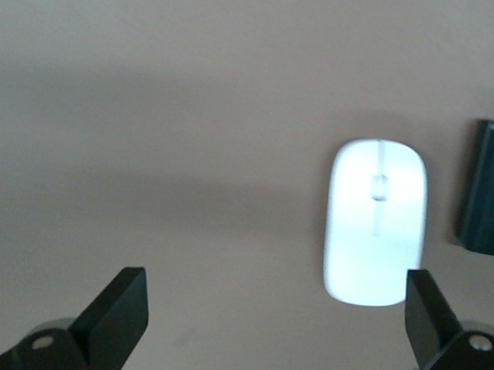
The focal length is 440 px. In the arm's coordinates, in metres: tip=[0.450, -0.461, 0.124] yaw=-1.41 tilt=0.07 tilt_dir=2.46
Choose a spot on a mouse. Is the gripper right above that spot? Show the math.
Mouse: pixel (377, 189)
Where the gripper would land: (299, 196)
Offset right in the image ≈ 0.048 m
Offset up in the image ≈ 0.011 m
Image right, in the arm's axes = (cos(yaw), sin(yaw)) = (cos(-1.41), sin(-1.41)) = (0.160, -0.987)
Image up, in the arm's axes = (-sin(yaw), cos(yaw)) = (0.987, 0.160)
Move = offset right × image right + offset up × image up = 0.048 × (0.160, -0.987) + 0.011 × (0.987, 0.160) = (0.019, -0.046) m
Goal = tip + move = (0.450, -0.461) + (0.019, -0.046) = (0.469, -0.507) m
Length of the move = √(0.019² + (-0.046)²) = 0.050 m
Lined up (within 0.02 m)? 0.050 ≥ 0.02, so no
